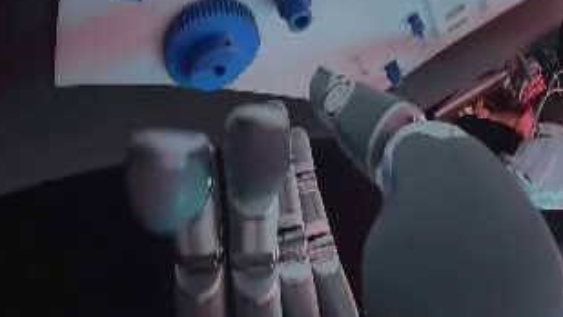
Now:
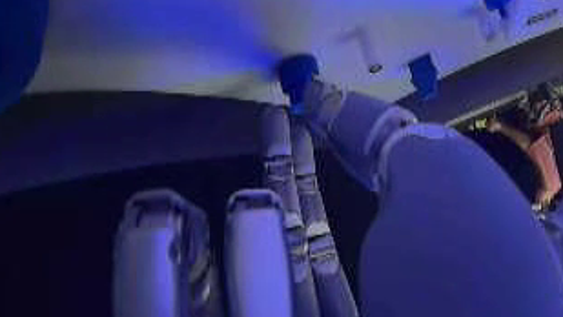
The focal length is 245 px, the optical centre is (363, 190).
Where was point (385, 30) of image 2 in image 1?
[367, 53]
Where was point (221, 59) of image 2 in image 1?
[292, 76]
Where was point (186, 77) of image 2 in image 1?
[274, 86]
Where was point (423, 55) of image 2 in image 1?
[392, 61]
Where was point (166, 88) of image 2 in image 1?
[263, 91]
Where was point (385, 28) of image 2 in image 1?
[367, 53]
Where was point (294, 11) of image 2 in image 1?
[326, 53]
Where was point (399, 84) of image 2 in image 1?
[381, 81]
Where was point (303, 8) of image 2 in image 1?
[330, 51]
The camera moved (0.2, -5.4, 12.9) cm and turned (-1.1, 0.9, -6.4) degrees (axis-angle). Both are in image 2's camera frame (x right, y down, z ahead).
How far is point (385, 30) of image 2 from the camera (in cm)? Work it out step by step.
Match in image 1: (367, 53)
Lens distortion: too large to triangulate
Depth by eye ≈ 12.6 cm
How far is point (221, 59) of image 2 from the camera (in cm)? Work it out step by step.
Match in image 1: (292, 76)
Lens distortion: too large to triangulate
Depth by eye ≈ 9.5 cm
